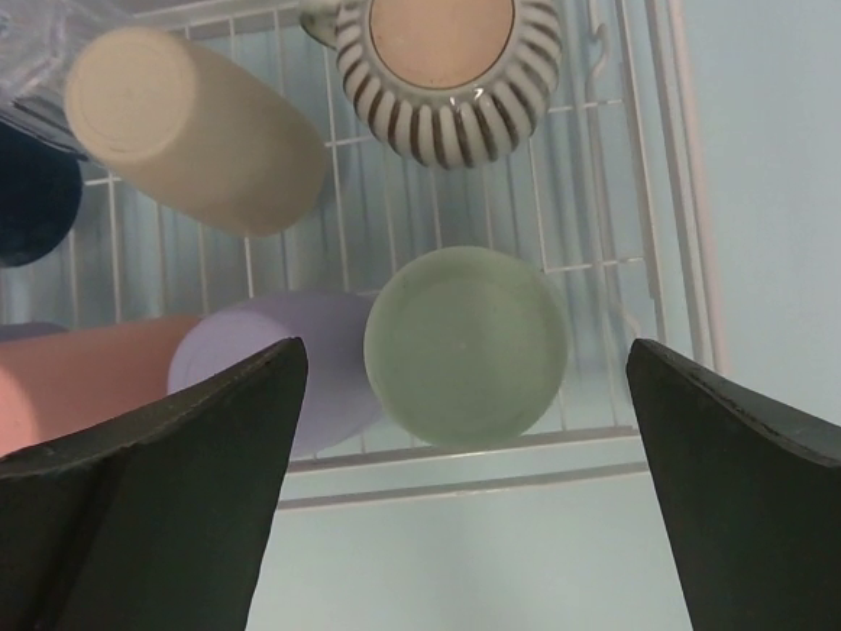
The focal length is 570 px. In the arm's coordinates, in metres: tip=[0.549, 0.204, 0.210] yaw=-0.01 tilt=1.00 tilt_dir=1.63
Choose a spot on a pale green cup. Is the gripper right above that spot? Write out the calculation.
Pale green cup: pixel (463, 306)
Going straight down, the gripper lands at: (471, 350)
Error right in the image ≈ -0.002 m
Error up in the image ≈ 0.014 m
Image right, in the arm's axes = (cos(yaw), sin(yaw)) = (cos(-0.01), sin(-0.01)) = (1.000, -0.010)
Image up, in the arm's axes = (-sin(yaw), cos(yaw)) = (0.010, 1.000)
Move = error right × image right + error up × image up = -0.002 × (1.000, -0.010) + 0.014 × (0.010, 1.000) = (-0.002, 0.014) m
New position = tip + move = (0.549, 0.204) + (-0.002, 0.014) = (0.547, 0.218) m
Distance to move = √((-0.002)² + 0.014²) = 0.014 m
Lined up (within 0.02 m)? 0.014 < 0.02, so yes
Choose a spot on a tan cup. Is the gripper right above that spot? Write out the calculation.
Tan cup: pixel (196, 132)
Going straight down, the gripper lands at: (471, 350)
Error right in the image ≈ -0.104 m
Error up in the image ≈ 0.081 m
Image right, in the arm's axes = (cos(yaw), sin(yaw)) = (cos(-0.01), sin(-0.01)) = (1.000, -0.010)
Image up, in the arm's axes = (-sin(yaw), cos(yaw)) = (0.010, 1.000)
Move = error right × image right + error up × image up = -0.104 × (1.000, -0.010) + 0.081 × (0.010, 1.000) = (-0.103, 0.082) m
New position = tip + move = (0.549, 0.204) + (-0.103, 0.082) = (0.446, 0.286) m
Distance to move = √((-0.103)² + 0.082²) = 0.132 m
Lined up (within 0.02 m)? 0.132 ≥ 0.02, so no
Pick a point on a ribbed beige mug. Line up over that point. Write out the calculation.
Ribbed beige mug: pixel (446, 45)
Going straight down, the gripper lands at: (471, 350)
Error right in the image ≈ -0.014 m
Error up in the image ≈ 0.120 m
Image right, in the arm's axes = (cos(yaw), sin(yaw)) = (cos(-0.01), sin(-0.01)) = (1.000, -0.010)
Image up, in the arm's axes = (-sin(yaw), cos(yaw)) = (0.010, 1.000)
Move = error right × image right + error up × image up = -0.014 × (1.000, -0.010) + 0.120 × (0.010, 1.000) = (-0.013, 0.120) m
New position = tip + move = (0.549, 0.204) + (-0.013, 0.120) = (0.536, 0.324) m
Distance to move = √((-0.013)² + 0.120²) = 0.121 m
Already lined up (within 0.02 m)? 0.121 ≥ 0.02, so no
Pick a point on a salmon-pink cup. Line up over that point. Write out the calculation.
Salmon-pink cup: pixel (80, 378)
Going straight down, the gripper lands at: (471, 350)
Error right in the image ≈ -0.141 m
Error up in the image ≈ -0.009 m
Image right, in the arm's axes = (cos(yaw), sin(yaw)) = (cos(-0.01), sin(-0.01)) = (1.000, -0.010)
Image up, in the arm's axes = (-sin(yaw), cos(yaw)) = (0.010, 1.000)
Move = error right × image right + error up × image up = -0.141 × (1.000, -0.010) + (-0.009) × (0.010, 1.000) = (-0.141, -0.008) m
New position = tip + move = (0.549, 0.204) + (-0.141, -0.008) = (0.408, 0.196) m
Distance to move = √((-0.141)² + (-0.008)²) = 0.141 m
Already lined up (within 0.02 m)? 0.141 ≥ 0.02, so no
